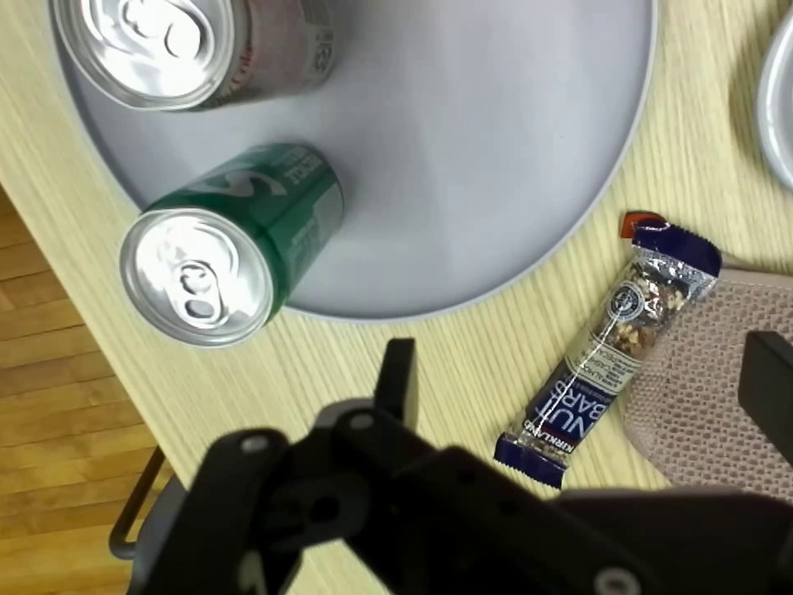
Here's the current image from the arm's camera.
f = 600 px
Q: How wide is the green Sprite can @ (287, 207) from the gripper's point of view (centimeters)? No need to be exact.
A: Approx. 5cm.
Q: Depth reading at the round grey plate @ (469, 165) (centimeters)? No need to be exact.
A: Approx. 29cm.
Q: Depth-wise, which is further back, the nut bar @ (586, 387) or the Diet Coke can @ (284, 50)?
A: The nut bar.
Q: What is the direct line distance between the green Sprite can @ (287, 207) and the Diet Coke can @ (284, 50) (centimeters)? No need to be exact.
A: Approx. 6cm.
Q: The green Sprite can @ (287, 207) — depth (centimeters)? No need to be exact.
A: Approx. 23cm.
